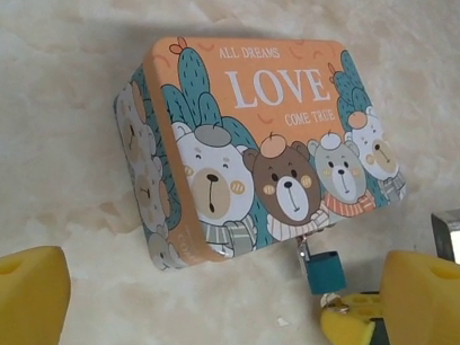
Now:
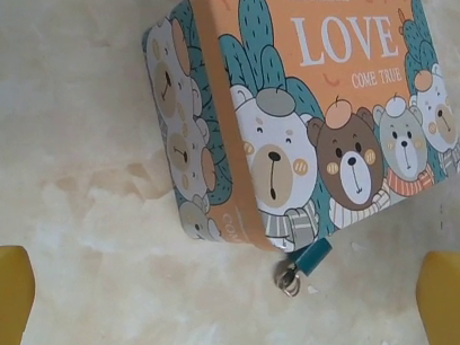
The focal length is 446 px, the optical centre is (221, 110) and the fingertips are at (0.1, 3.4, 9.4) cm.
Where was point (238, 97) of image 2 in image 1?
[178, 131]
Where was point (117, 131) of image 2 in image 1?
[92, 176]
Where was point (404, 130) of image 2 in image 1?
[340, 160]
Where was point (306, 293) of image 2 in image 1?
[276, 325]
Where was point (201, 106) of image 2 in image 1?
[155, 146]
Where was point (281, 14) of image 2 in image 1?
[216, 68]
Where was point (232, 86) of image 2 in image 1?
[173, 123]
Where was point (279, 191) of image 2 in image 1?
[217, 205]
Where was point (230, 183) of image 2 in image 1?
[179, 204]
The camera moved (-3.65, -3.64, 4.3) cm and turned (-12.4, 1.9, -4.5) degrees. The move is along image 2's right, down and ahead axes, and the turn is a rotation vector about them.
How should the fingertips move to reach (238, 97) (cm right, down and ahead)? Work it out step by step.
In image 1: (178, 131)
Lens distortion: small
Without the rotation = (178, 131) rotated by (12.4, -1.9, 4.5) degrees = (165, 30)
Disparity in x = 165 - 238 = -73 px
Pixels from centre = 165 - 221 = -56 px
Depth = (focal length * move right - pixels from centre * move ahead) / disparity = (446 * (-3.65) - (-56) * 4.3) / (-73) = (-1627.9 - (-240.8)) / (-73) = -1387.1 / (-73) = 19.0 cm
Right of the camera = (x - centre x) * depth / focal length = (238 - 221) * 19.0 / 446 = 0.7 cm
Down from the camera = (y - centre y) * depth / focal length = (97 - 110) * 19.0 / 446 = -0.6 cm
Offset = (right, down, depth) - fingertips = (0.7, -0.6, 19.0) - (0.1, 3.4, 9.4) = (0.6, -4.0, 9.6) cm
Would closing now pinch that exact spot? no
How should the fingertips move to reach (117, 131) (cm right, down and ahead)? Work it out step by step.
In image 1: (92, 176)
Lens distortion: small
Without the rotation = (92, 176) rotated by (12.4, -1.9, 4.5) degrees = (76, 68)
Disparity in y = 68 - 131 = -63 px
Pixels from centre = 68 - 110 = -42 px
Depth = (focal length * move down - pixels from centre * move ahead) / disparity = (446 * (-3.64) - (-42) * 4.3) / (-63) = (-1623.44 - (-180.6)) / (-63) = -1442.84 / (-63) = 22.9 cm
Right of the camera = (x - centre x) * depth / focal length = (117 - 221) * 22.9 / 446 = -5.3 cm
Down from the camera = (y - centre y) * depth / focal length = (131 - 110) * 22.9 / 446 = 1.1 cm
Offset = (right, down, depth) - fingertips = (-5.3, 1.1, 22.9) - (0.1, 3.4, 9.4) = (-5.4, -2.3, 13.5) cm
Would closing now pinch that exact spot? no
